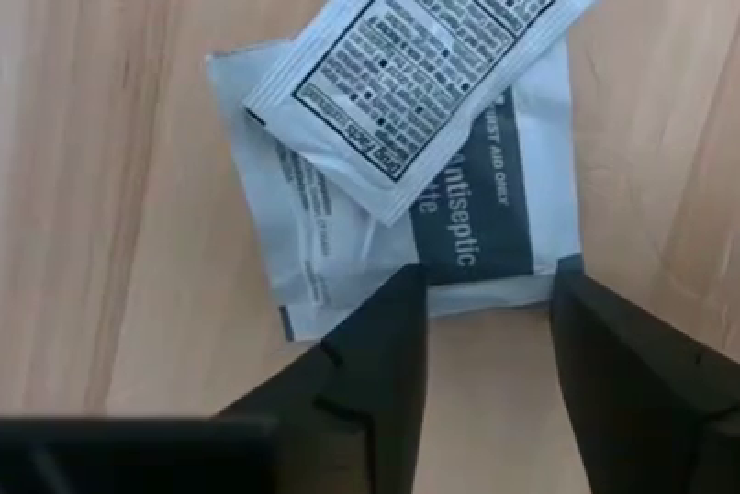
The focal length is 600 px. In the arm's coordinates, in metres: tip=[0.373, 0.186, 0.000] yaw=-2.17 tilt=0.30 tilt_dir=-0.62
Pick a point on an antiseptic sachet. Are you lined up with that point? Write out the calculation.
Antiseptic sachet: at (403, 191)
Where the gripper would land: (496, 312)
Offset right in the picture: about -0.016 m
Offset up in the picture: about 0.022 m
Picture right, in the arm's axes = (cos(yaw), sin(yaw)) = (cos(-2.17), sin(-2.17)) = (-0.564, -0.826)
Picture up, in the arm's axes = (-sin(yaw), cos(yaw)) = (0.826, -0.564)
Move = offset right * picture right + offset up * picture up = -0.016 * (-0.564, -0.826) + 0.022 * (0.826, -0.564) = (0.027, 0.001) m
New position = tip + move = (0.373, 0.186) + (0.027, 0.001) = (0.400, 0.187) m
Distance to move = sqrt(0.027^2 + 0.001^2) = 0.027 m
Lined up (within 0.02 m)? 0.027 >= 0.02, so no
